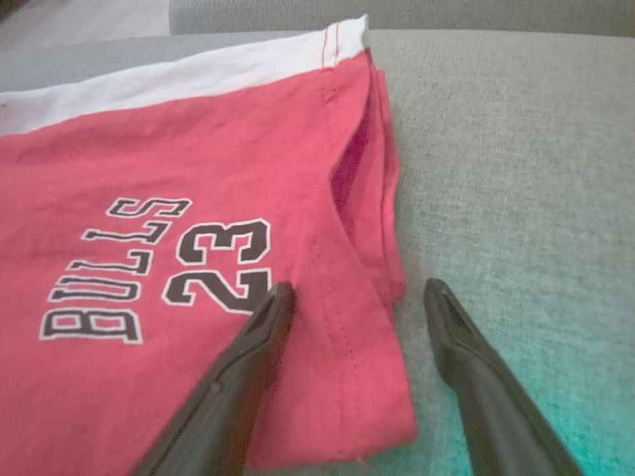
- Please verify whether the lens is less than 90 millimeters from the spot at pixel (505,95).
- No
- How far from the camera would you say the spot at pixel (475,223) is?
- 107 millimeters
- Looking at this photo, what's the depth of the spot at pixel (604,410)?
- 68 millimeters
